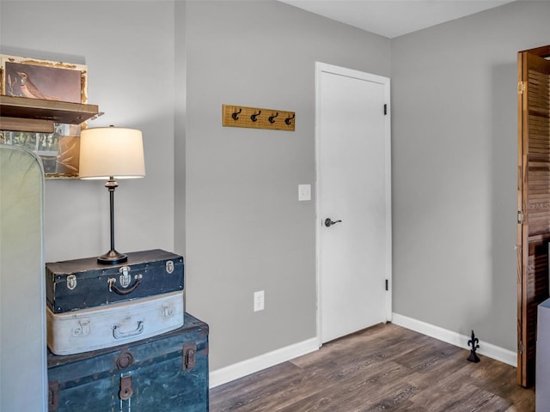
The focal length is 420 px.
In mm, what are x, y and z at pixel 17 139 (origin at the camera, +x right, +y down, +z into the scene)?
(-1204, -312, 1970)

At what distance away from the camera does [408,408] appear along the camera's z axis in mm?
2281

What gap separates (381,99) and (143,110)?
1988mm

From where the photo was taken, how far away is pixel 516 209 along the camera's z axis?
2.77 m

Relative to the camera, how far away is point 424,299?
11.0 feet

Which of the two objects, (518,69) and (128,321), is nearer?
(128,321)

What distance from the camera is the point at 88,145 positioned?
184 centimetres

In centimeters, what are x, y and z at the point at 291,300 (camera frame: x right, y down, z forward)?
(12, 66, 291)

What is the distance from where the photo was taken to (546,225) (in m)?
2.56

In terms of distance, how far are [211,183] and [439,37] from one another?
2088 millimetres

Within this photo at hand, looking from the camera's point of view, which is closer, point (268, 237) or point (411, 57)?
point (268, 237)

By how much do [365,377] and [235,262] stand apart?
1.09 meters

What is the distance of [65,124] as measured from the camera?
6.74ft

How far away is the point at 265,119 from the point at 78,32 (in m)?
1.14

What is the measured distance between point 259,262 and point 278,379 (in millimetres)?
737

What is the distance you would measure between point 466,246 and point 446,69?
1.33m

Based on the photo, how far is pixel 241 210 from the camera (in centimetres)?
264

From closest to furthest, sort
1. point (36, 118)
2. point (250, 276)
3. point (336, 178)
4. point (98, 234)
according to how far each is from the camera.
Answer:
point (36, 118)
point (98, 234)
point (250, 276)
point (336, 178)

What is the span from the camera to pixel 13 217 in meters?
1.00

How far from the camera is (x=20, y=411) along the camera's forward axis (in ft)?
3.35

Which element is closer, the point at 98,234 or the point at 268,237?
the point at 98,234

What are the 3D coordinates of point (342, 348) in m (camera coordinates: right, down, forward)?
(0.49, 1.05, 3.08)

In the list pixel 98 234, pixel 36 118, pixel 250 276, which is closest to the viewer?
pixel 36 118
